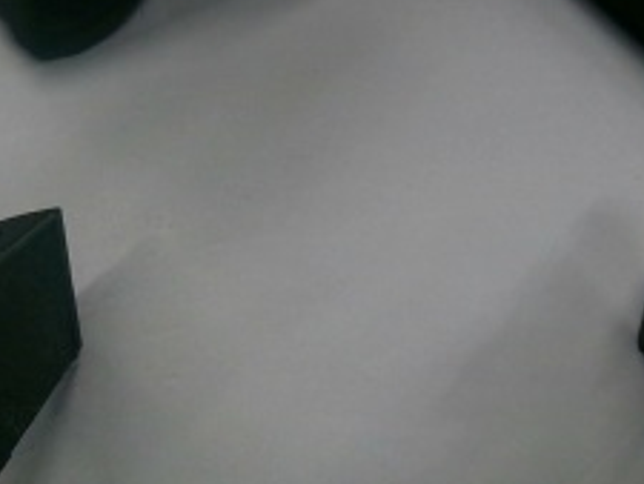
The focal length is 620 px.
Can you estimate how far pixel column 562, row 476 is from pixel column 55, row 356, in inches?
2.9 in
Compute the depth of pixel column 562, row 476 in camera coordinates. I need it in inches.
3.6 in
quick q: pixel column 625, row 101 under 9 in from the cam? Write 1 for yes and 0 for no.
1
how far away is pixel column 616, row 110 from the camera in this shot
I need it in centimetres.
12.1 cm
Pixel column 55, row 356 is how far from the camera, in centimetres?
8.2 cm
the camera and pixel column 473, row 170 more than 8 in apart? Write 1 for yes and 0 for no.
0
